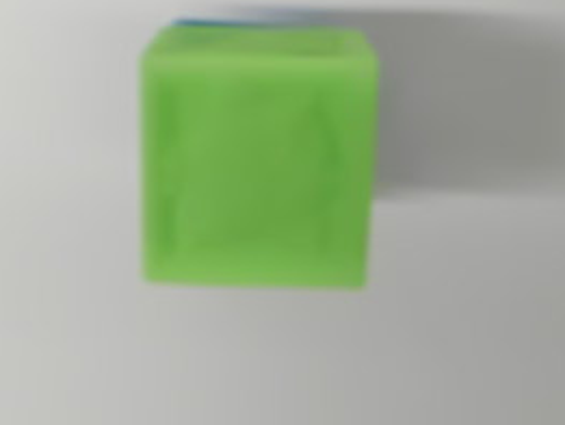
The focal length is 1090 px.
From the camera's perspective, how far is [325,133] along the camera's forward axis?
0.810ft

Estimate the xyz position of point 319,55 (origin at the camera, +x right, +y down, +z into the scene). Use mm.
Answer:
(8, -36, 252)

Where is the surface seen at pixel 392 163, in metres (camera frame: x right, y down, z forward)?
(0.036, -0.016, 0.357)

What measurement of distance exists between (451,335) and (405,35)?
10.2cm

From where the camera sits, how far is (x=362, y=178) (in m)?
0.251

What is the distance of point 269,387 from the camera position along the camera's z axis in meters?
0.377

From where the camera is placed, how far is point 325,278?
257mm

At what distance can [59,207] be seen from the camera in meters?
0.358

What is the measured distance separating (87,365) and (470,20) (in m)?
0.171

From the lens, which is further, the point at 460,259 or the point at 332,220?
the point at 460,259

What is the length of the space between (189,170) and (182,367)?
0.466 feet

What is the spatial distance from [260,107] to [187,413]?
0.166m

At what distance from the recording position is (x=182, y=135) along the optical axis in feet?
0.804

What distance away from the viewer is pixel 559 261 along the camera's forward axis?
1.202ft

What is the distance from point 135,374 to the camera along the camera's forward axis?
0.374m

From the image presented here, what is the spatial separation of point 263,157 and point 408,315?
140 mm

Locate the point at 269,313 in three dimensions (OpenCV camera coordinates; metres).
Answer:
(-0.004, 0.034, 0.369)

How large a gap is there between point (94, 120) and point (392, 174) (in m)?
0.098

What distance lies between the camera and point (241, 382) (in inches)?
14.80
